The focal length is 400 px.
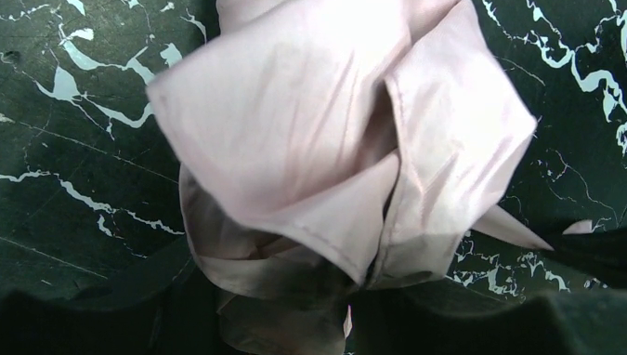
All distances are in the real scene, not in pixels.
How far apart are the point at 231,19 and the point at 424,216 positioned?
0.240ft

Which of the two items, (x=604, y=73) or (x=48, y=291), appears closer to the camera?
(x=48, y=291)

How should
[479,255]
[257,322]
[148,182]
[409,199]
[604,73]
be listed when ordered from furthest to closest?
[604,73]
[479,255]
[148,182]
[257,322]
[409,199]

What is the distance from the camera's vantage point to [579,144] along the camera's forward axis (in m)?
0.260

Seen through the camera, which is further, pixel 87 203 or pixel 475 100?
pixel 87 203

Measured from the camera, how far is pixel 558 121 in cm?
24.4

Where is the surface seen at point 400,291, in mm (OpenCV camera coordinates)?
(16, 21, 77)

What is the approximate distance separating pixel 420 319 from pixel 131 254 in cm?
10.8

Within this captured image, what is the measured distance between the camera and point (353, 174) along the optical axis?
9.0cm

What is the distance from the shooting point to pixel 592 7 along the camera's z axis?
24.0cm

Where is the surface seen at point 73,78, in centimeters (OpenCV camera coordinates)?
(-7.3, -3.0, 11.7)

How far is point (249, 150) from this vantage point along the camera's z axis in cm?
8.5

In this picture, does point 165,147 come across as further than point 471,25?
Yes

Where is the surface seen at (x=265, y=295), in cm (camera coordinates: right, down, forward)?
(-1.2, 2.8, 9.7)

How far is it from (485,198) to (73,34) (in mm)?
122

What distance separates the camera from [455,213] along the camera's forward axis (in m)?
0.087

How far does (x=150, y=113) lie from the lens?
0.427 feet

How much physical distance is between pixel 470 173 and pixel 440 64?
0.025 metres

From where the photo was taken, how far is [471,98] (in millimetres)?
91

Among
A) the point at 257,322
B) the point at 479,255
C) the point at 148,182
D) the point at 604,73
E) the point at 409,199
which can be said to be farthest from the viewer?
the point at 604,73

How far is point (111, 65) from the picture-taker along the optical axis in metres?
0.122

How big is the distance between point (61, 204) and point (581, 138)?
0.936ft

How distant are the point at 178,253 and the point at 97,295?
30 millimetres
